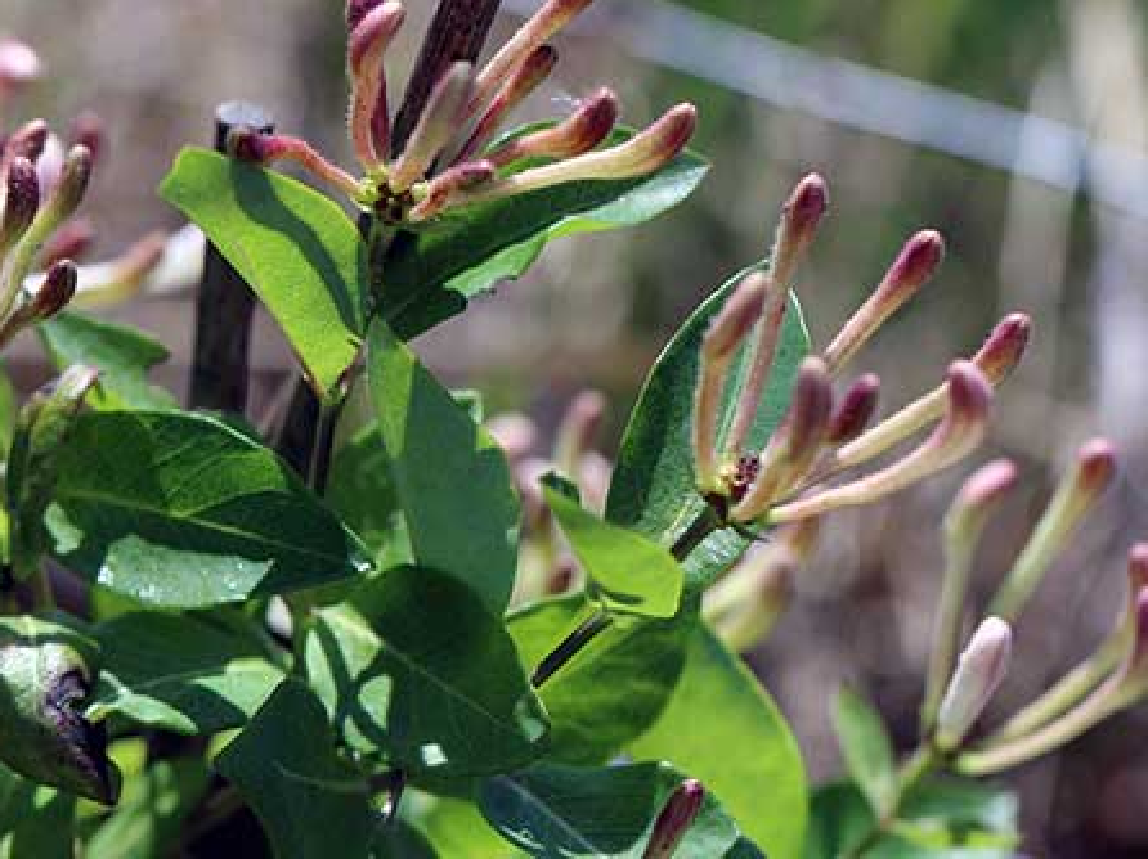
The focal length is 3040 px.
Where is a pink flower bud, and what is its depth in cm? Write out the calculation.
Pixel: (889, 297)
Endpoints: (830, 366), (938, 235)
Apparent span = sqrt((938 - 830)**2 + (366 - 235)**2) = 170 px
True span ~ 2.1 cm
Distance from the camera = focal length * true span / apparent span = 3040 * 2.1 / 170 = 37.6 cm
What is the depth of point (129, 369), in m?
0.407
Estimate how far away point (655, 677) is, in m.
0.386
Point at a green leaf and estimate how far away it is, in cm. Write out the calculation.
Pixel: (513, 240)
Endpoints: (377, 299), (706, 160)
Apparent span = sqrt((706 - 377)**2 + (299 - 160)**2) = 357 px
True span ~ 4.4 cm
Distance from the camera = focal length * true span / apparent span = 3040 * 4.4 / 357 = 37.5 cm
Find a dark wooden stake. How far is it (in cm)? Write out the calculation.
Pixel: (225, 302)
Endpoints: (214, 410), (240, 101)
Apparent span = sqrt((240 - 214)**2 + (410 - 101)**2) = 310 px
True span ~ 4.4 cm
Distance from the camera = focal length * true span / apparent span = 3040 * 4.4 / 310 = 43.1 cm
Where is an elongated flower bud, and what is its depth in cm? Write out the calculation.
Pixel: (915, 461)
Endpoints: (773, 520), (992, 394)
Apparent span = sqrt((992 - 773)**2 + (520 - 394)**2) = 253 px
True span ~ 2.9 cm
Distance from the camera = focal length * true span / apparent span = 3040 * 2.9 / 253 = 34.8 cm
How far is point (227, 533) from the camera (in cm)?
36.9
